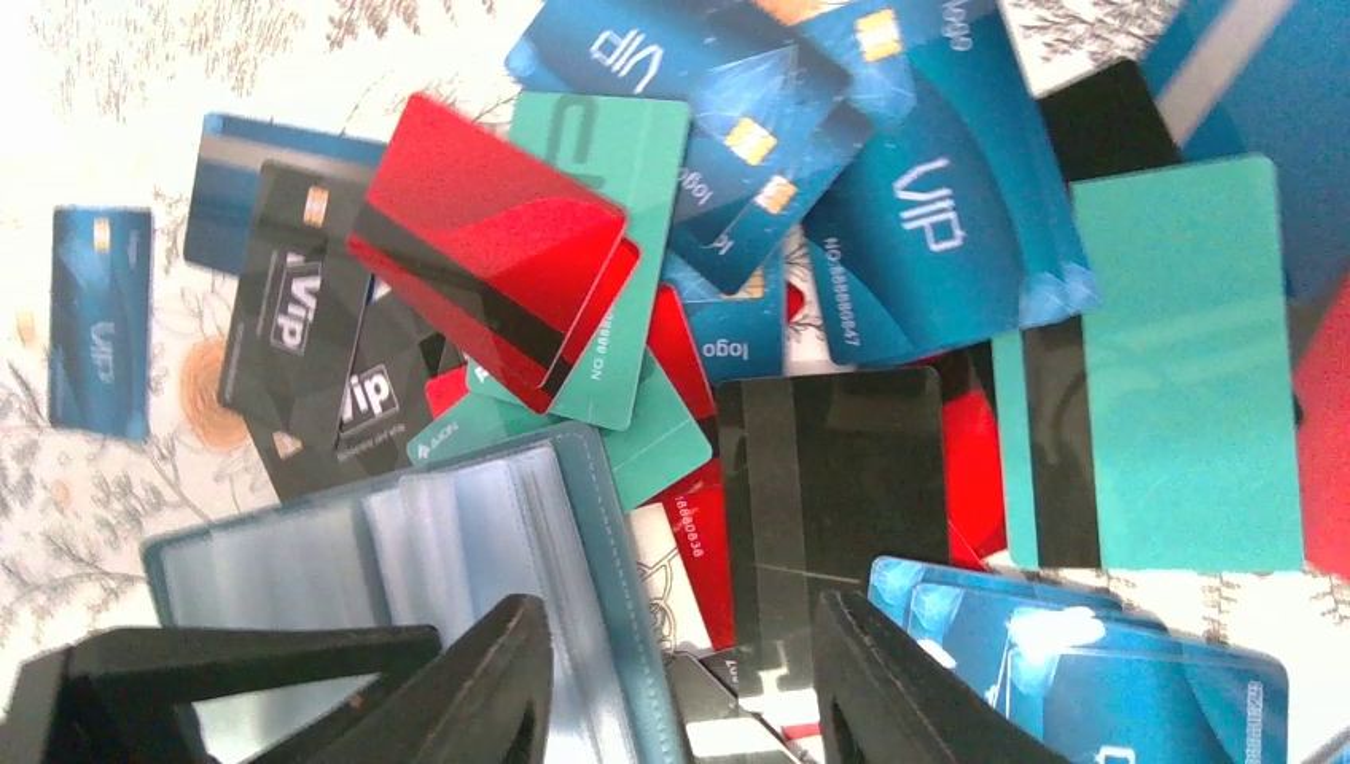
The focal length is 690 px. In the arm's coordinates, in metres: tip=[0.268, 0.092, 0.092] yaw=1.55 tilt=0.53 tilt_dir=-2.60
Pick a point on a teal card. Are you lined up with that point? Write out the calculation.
Teal card: at (612, 139)
Spot straight below the gripper: (794, 522)
Gap right in the picture: about -0.046 m
Gap up in the picture: about 0.100 m
Picture right, in the arm's axes = (cos(yaw), sin(yaw)) = (cos(1.55), sin(1.55)) = (0.021, 1.000)
Picture up, in the arm's axes = (-sin(yaw), cos(yaw)) = (-1.000, 0.021)
Move = gap right * picture right + gap up * picture up = -0.046 * (0.021, 1.000) + 0.100 * (-1.000, 0.021) = (-0.101, -0.044) m
Goal = tip + move = (0.268, 0.092) + (-0.101, -0.044) = (0.167, 0.048) m
Distance to move = sqrt((-0.101)^2 + (-0.044)^2) = 0.110 m
Lined up (within 0.02 m)? 0.110 >= 0.02, so no
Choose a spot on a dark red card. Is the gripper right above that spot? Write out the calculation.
Dark red card: at (484, 234)
Spot straight below the gripper: (794, 522)
Gap right in the picture: about -0.086 m
Gap up in the picture: about 0.078 m
Picture right, in the arm's axes = (cos(yaw), sin(yaw)) = (cos(1.55), sin(1.55)) = (0.021, 1.000)
Picture up, in the arm's axes = (-sin(yaw), cos(yaw)) = (-1.000, 0.021)
Move = gap right * picture right + gap up * picture up = -0.086 * (0.021, 1.000) + 0.078 * (-1.000, 0.021) = (-0.080, -0.084) m
Goal = tip + move = (0.268, 0.092) + (-0.080, -0.084) = (0.188, 0.008) m
Distance to move = sqrt((-0.080)^2 + (-0.084)^2) = 0.116 m
Lined up (within 0.02 m)? 0.116 >= 0.02, so no
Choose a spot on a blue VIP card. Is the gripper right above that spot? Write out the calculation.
Blue VIP card: at (101, 237)
Spot straight below the gripper: (794, 522)
Gap right in the picture: about -0.258 m
Gap up in the picture: about 0.094 m
Picture right, in the arm's axes = (cos(yaw), sin(yaw)) = (cos(1.55), sin(1.55)) = (0.021, 1.000)
Picture up, in the arm's axes = (-sin(yaw), cos(yaw)) = (-1.000, 0.021)
Move = gap right * picture right + gap up * picture up = -0.258 * (0.021, 1.000) + 0.094 * (-1.000, 0.021) = (-0.099, -0.256) m
Goal = tip + move = (0.268, 0.092) + (-0.099, -0.256) = (0.169, -0.164) m
Distance to move = sqrt((-0.099)^2 + (-0.256)^2) = 0.274 m
Lined up (within 0.02 m)? 0.274 >= 0.02, so no
